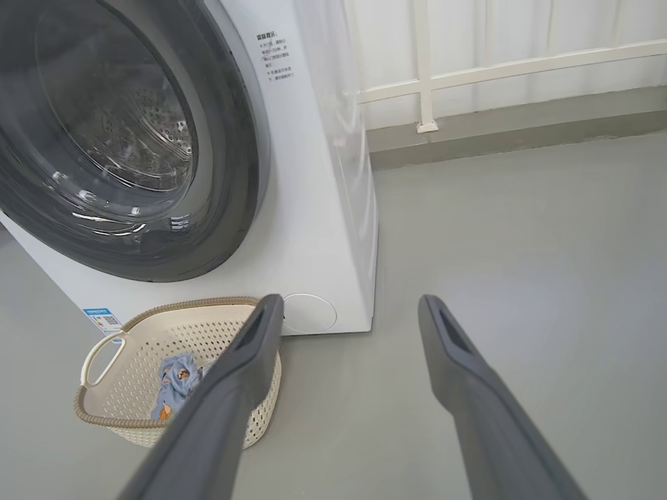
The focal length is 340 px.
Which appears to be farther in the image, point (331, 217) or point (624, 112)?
point (624, 112)

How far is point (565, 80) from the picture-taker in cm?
114.9

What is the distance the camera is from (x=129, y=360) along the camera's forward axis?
59.2 centimetres

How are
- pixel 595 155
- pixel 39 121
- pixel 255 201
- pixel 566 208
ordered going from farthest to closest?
pixel 595 155, pixel 566 208, pixel 39 121, pixel 255 201

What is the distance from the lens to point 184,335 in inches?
25.59

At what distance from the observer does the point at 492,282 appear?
0.672m

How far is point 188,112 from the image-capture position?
0.394 meters

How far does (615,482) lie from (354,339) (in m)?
0.401

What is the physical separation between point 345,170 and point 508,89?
103.3 centimetres

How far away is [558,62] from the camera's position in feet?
3.387

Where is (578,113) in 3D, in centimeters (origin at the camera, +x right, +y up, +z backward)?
(77.2, 43.0, -105.3)

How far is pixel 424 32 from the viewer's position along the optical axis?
1.036m

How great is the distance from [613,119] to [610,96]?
0.616 feet

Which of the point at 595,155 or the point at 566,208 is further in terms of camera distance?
the point at 595,155

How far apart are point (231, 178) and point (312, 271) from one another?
19.5cm

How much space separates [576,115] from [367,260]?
932 millimetres

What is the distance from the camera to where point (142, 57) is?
0.405 metres

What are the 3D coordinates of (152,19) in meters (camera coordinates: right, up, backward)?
(-0.176, 0.225, -0.330)

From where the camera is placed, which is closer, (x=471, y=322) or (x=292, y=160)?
(x=292, y=160)

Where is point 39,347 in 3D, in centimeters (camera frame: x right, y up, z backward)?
(-73.4, -24.5, -84.8)

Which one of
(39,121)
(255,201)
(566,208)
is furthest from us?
(566,208)

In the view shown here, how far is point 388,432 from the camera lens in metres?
0.489

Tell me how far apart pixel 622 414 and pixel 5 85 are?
917 mm
